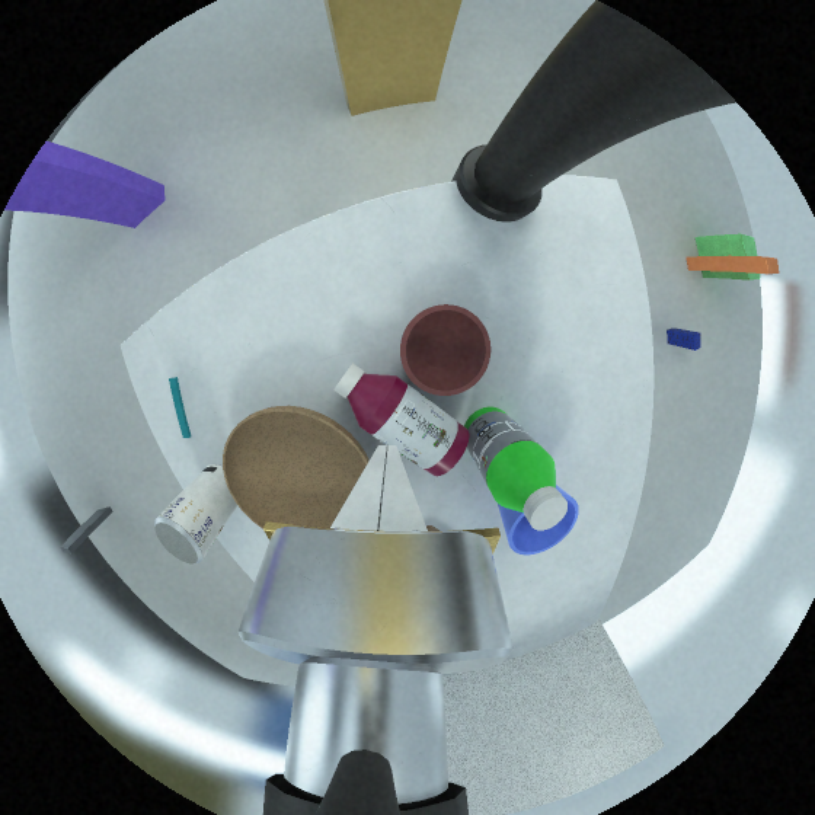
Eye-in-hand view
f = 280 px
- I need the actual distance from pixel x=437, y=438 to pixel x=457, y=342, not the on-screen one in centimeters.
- 9.8 centimeters
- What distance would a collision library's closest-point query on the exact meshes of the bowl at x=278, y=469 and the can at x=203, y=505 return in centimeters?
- 1.5 centimeters
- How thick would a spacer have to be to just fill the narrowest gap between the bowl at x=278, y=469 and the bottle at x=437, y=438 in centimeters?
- 1.2 centimeters
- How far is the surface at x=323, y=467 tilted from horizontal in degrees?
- 0 degrees
